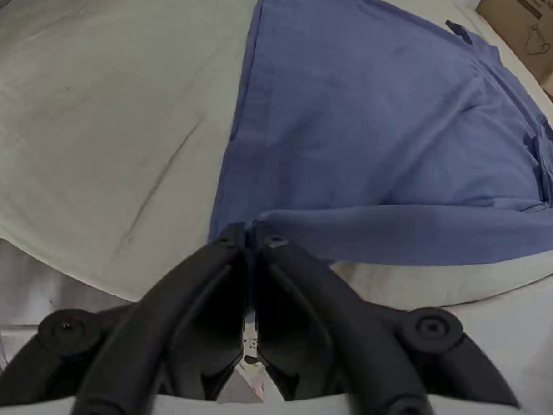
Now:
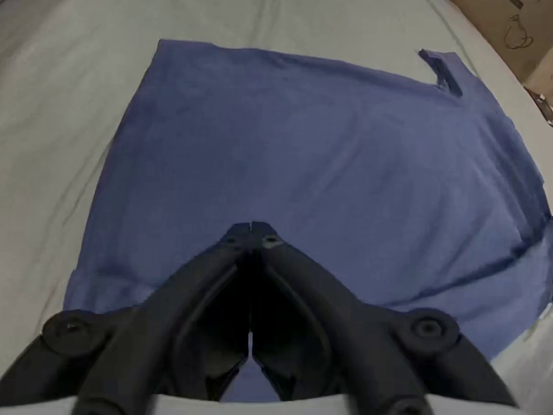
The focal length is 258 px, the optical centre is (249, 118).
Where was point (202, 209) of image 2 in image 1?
[328, 76]
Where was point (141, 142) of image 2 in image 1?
[272, 35]
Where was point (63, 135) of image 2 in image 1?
[200, 23]
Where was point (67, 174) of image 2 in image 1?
[209, 44]
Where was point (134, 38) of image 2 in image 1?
out of view
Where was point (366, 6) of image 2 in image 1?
out of view
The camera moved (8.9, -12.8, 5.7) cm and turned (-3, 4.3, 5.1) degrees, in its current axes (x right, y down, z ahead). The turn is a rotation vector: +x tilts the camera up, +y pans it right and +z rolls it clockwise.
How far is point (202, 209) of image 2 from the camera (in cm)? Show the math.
In image 1: (328, 76)
Lens distortion: small
Without the rotation = (328, 76) rotated by (3, -4.3, -5.1) degrees = (303, 57)
Disparity in y = 57 − 209 = -152 px
Pixels from centre = 57 − 118 = -61 px
Depth = (focal length × move down − pixels from centre × move ahead) / disparity = (258 × (-12.8) − (-61) × 5.7) / (-152) = (-3302.4 − (-347.7)) / (-152) = -2954.7 / (-152) = 19.4 cm
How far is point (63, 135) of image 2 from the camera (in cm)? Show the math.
In image 1: (200, 23)
Lens distortion: too large to triangulate
Estimated depth ≈ 20.1 cm
